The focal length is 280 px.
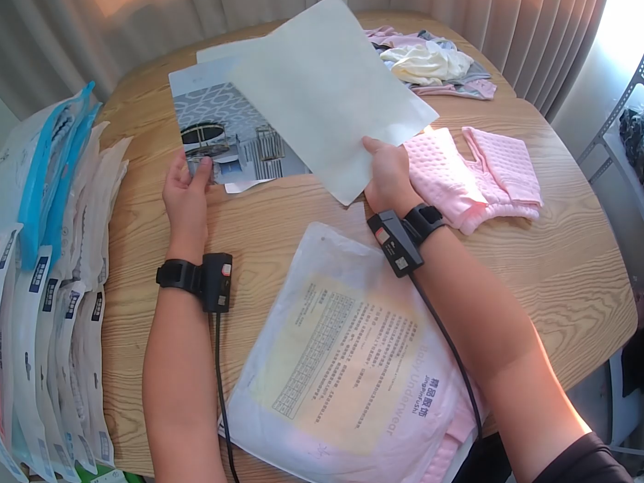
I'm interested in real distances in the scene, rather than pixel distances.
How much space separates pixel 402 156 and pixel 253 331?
288 mm

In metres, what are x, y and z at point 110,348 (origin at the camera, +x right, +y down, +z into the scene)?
(-0.322, 0.158, 0.319)

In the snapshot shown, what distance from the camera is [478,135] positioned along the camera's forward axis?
41.6cm

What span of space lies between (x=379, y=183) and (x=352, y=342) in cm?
18.6

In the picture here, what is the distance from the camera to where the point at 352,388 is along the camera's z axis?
10.29 inches

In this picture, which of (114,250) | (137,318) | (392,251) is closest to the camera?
(392,251)

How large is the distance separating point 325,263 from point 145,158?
449 millimetres

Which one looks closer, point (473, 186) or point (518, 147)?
point (473, 186)

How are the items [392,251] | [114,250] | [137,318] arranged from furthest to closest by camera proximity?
[114,250], [137,318], [392,251]

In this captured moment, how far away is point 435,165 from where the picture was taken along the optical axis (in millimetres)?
387

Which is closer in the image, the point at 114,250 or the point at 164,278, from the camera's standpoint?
the point at 164,278

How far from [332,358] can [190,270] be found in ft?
0.635

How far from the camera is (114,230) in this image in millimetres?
406

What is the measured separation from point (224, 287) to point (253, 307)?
4.9 centimetres

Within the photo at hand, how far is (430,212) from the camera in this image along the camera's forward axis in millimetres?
303

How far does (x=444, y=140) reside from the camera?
16.00 inches

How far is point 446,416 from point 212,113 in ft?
1.520

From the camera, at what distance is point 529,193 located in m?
0.358

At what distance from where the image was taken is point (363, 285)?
32.8 centimetres

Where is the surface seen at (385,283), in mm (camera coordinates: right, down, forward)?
(75, 49, 326)

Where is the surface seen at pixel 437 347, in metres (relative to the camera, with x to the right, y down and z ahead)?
(0.131, 0.118, 0.284)

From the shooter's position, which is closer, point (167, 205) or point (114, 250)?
point (167, 205)

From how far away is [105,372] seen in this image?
30.2 cm
